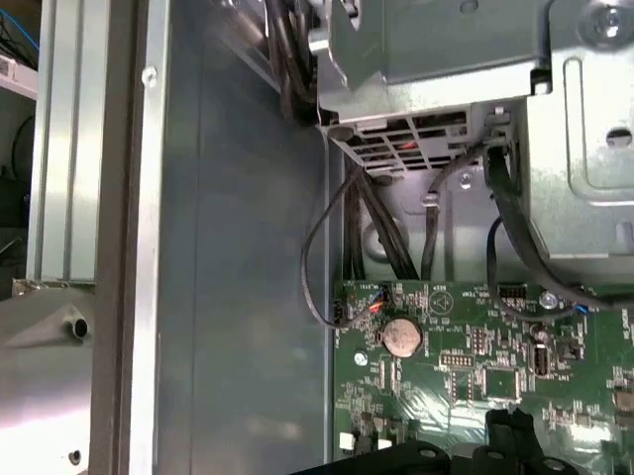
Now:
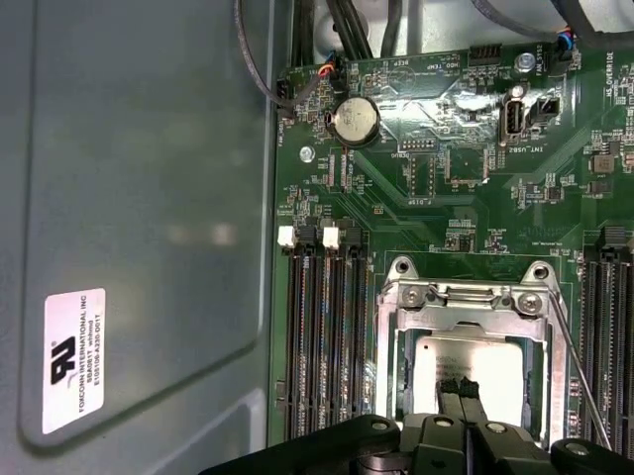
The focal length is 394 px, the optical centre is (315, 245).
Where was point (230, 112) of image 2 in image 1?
[299, 353]
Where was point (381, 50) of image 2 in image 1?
[422, 265]
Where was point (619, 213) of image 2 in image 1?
out of view
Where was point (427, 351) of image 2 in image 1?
out of view
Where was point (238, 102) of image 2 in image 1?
[304, 339]
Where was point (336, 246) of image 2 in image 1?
hidden
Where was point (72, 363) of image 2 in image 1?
out of view
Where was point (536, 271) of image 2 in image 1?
out of view
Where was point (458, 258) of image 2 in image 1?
hidden
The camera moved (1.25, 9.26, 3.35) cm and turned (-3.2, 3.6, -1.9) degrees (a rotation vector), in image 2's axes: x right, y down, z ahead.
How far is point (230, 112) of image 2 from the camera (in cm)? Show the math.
Match in image 1: (299, 353)
Lens distortion: small
With the camera's turn undone = (299, 353) rotated by (3.2, -3.6, 1.9) degrees = (271, 329)
Disparity in y = 329 - 112 = 217 px
Pixels from centre = 329 - 245 = 84 px
Depth = (focal length * move down - pixels from centre * move ahead) / disparity = (394 * 9.26 - 84 * 3.35) / 217 = (3648.44 - 281.4) / 217 = 3367.04 / 217 = 15.5 cm
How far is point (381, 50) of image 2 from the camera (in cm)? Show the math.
Match in image 1: (422, 265)
Lens distortion: small
With the camera's turn undone = (422, 265) rotated by (3.2, -3.6, 1.9) degrees = (395, 246)
Disparity in y = 246 - 50 = 196 px
Pixels from centre = 246 - 245 = 1 px
Depth = (focal length * move down - pixels from centre * move ahead) / disparity = (394 * 9.26 - 1 * 3.35) / 196 = (3648.44 - 3.35) / 196 = 3645.09 / 196 = 18.6 cm
